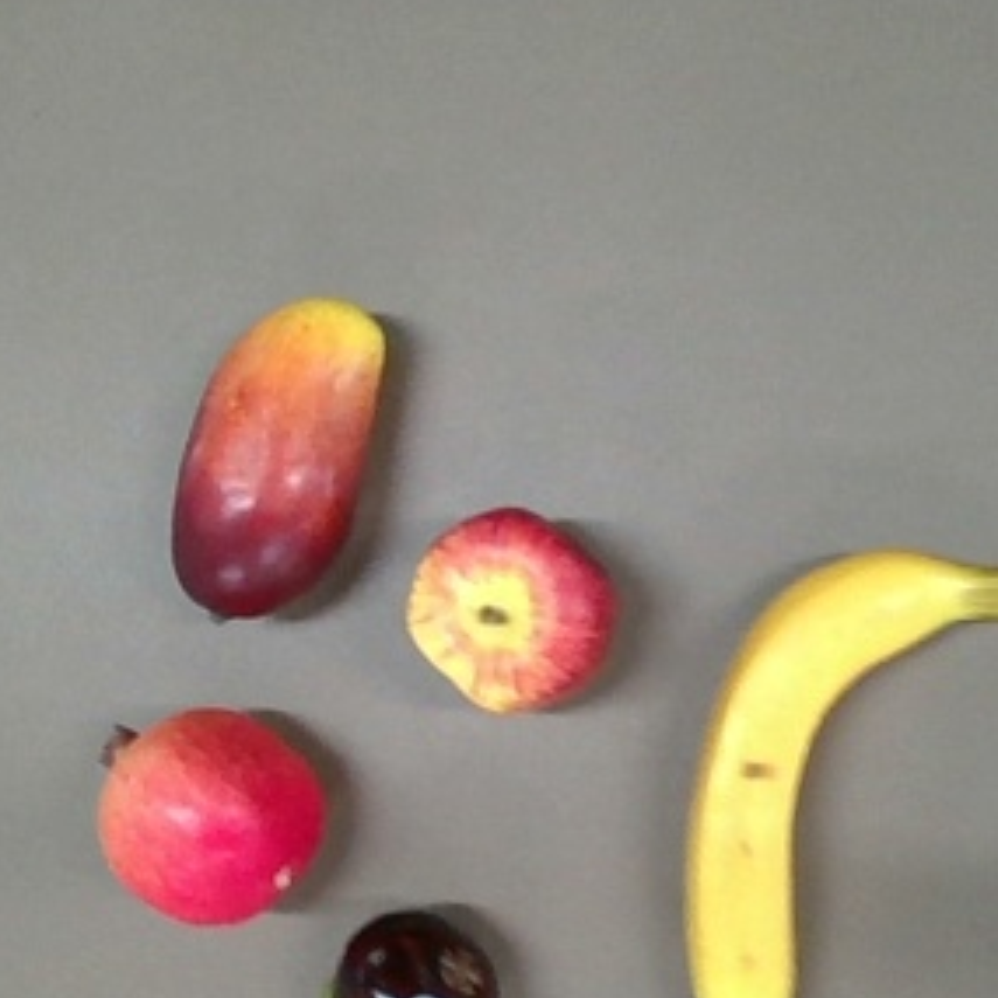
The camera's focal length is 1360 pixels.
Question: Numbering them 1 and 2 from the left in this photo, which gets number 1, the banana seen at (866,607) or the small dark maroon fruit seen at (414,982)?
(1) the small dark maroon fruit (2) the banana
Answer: (1)

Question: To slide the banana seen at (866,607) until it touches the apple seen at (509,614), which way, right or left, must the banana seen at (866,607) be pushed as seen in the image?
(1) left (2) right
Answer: (1)

